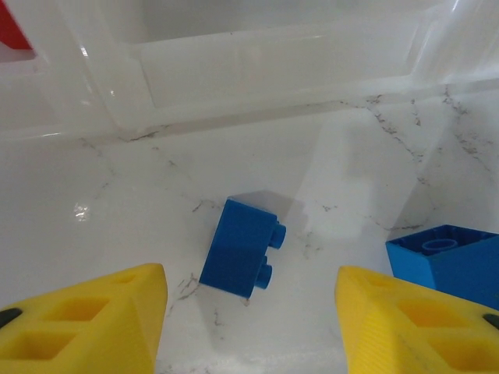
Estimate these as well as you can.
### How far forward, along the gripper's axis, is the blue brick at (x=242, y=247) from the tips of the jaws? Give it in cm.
1.5 centimeters from the fingertips.

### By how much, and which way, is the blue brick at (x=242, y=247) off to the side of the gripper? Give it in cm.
I'd say 0.3 centimeters left.

